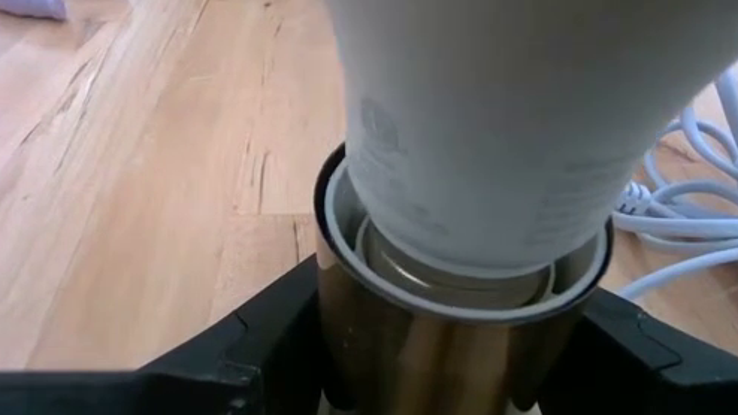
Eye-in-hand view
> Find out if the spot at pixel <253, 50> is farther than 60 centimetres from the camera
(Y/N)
N.
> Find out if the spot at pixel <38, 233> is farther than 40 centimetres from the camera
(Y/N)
N.
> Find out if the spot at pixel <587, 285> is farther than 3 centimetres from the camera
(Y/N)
Y.
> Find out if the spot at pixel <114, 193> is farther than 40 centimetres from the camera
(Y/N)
N.
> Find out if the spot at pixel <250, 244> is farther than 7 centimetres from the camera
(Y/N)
Y.
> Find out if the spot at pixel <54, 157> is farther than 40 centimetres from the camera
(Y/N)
N.
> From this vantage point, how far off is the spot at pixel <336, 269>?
7.0 centimetres.
